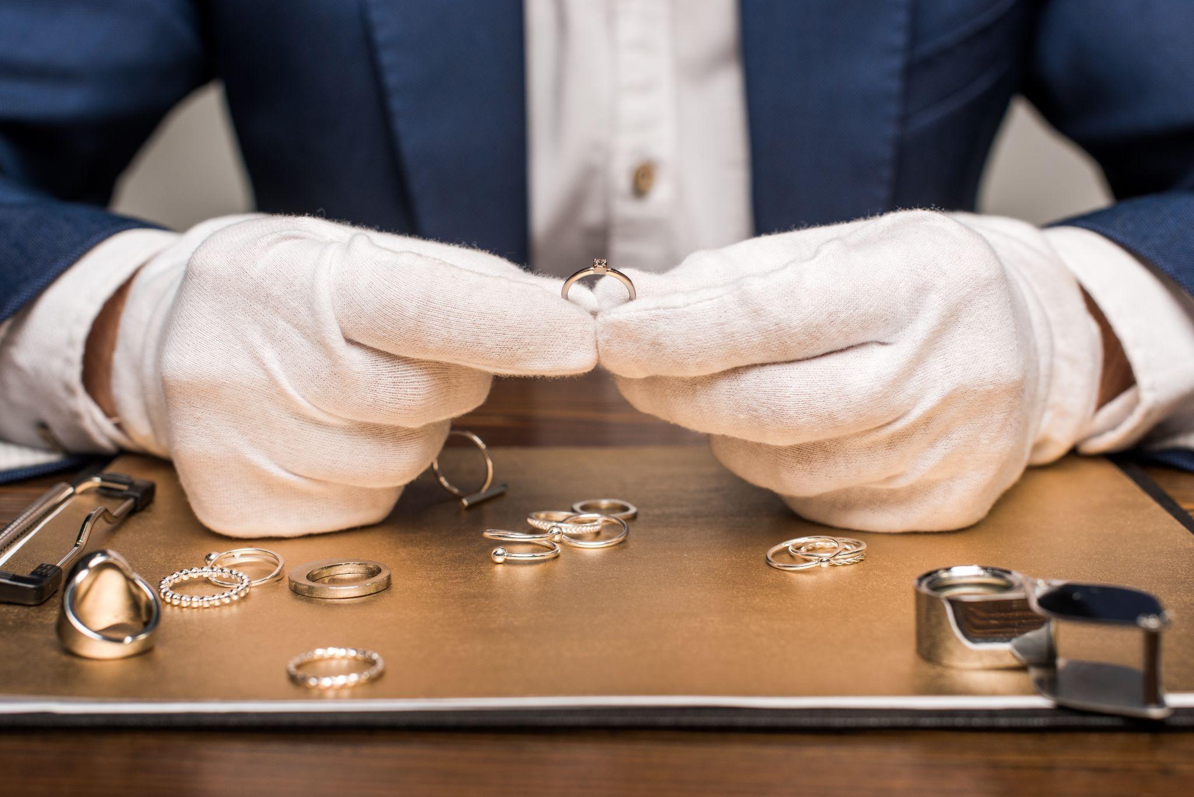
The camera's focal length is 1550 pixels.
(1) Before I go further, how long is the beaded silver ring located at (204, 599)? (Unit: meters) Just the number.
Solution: 0.022
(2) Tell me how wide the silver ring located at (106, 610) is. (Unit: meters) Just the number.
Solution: 0.023
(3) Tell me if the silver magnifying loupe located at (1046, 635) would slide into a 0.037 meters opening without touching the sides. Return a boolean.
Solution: true
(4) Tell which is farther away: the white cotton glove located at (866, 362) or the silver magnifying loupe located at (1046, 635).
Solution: white cotton glove
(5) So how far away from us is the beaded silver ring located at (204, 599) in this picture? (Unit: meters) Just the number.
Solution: 0.360
